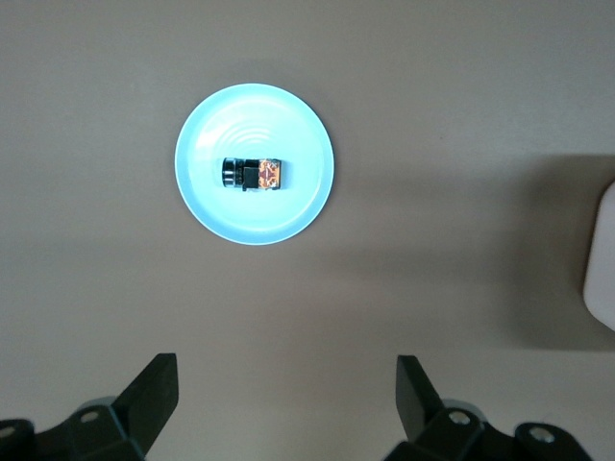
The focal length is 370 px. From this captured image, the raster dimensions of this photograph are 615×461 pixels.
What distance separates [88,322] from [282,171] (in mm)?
328

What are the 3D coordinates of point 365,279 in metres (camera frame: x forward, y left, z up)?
(0.478, -0.070, -0.057)

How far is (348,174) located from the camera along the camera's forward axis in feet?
1.481

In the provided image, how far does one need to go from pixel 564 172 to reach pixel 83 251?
60.7 cm

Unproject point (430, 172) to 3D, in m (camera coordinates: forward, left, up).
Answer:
(0.449, -0.145, 0.075)

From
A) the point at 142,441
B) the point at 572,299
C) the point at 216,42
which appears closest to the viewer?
the point at 142,441

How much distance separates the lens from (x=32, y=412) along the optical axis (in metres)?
0.521

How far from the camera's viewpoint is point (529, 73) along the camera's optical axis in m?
0.425

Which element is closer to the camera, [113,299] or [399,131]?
[399,131]

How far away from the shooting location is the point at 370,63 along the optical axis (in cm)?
42.5

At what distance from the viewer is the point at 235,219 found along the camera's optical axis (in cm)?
45.9

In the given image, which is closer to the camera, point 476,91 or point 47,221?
point 476,91

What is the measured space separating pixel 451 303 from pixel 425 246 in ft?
0.284

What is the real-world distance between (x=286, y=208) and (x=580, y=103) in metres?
0.366

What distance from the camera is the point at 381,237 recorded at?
467mm

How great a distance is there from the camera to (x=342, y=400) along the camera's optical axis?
0.514 metres

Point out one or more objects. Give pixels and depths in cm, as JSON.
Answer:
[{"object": "switch", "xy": [250, 174], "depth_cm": 42.3}]

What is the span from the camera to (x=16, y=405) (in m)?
0.519
